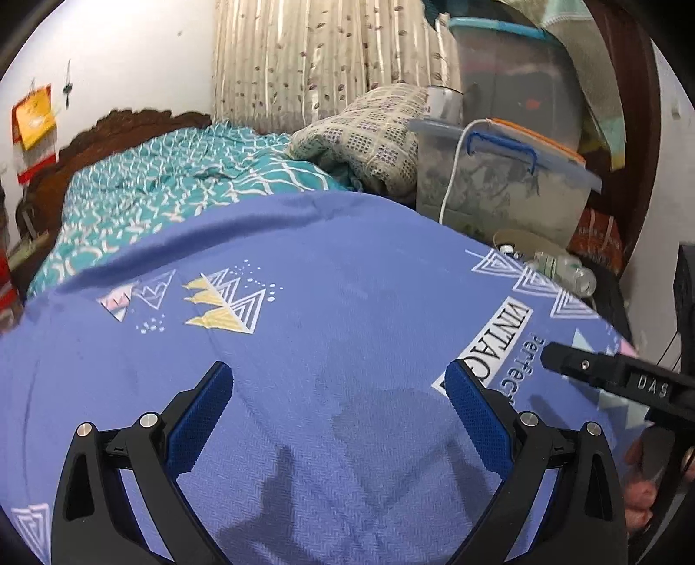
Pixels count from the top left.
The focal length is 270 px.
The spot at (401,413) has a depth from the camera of 16.8 centimeters.
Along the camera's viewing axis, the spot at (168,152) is 137.0 centimeters out.
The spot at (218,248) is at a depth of 38.2 centimeters.
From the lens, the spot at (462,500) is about 11.2 centimeters away.
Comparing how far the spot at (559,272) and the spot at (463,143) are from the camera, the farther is the spot at (463,143).
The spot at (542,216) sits 42.8 centimeters from the camera.
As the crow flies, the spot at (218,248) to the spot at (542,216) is 62.5 centimeters.
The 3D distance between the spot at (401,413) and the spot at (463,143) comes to 51.1 centimeters.
